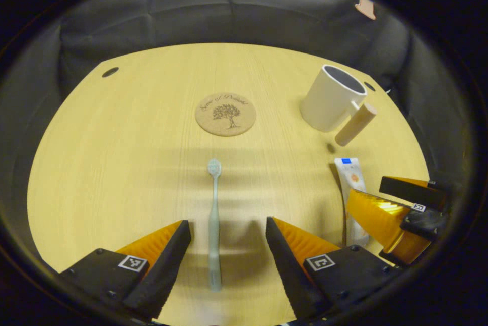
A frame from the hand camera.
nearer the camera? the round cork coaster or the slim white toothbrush the slim white toothbrush
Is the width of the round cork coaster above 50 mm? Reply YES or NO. YES
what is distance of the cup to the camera ~163 mm
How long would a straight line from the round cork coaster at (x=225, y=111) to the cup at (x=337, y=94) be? ~164 mm
